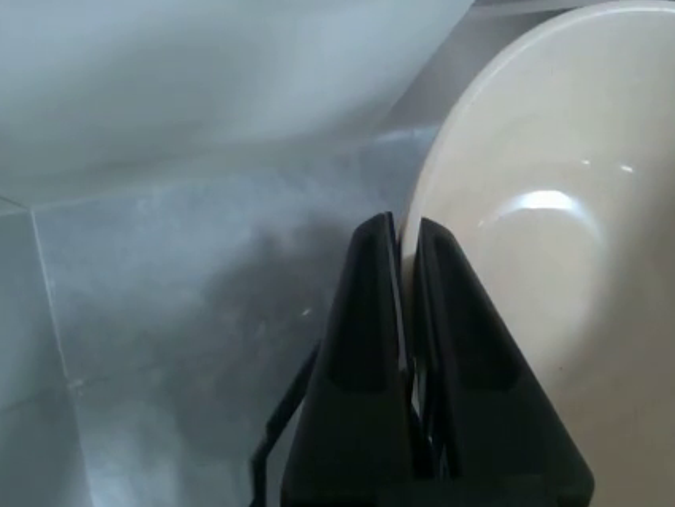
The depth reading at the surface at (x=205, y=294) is 756mm.
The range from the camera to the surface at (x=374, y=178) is 797mm.
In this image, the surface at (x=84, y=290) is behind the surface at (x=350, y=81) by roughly 287mm.
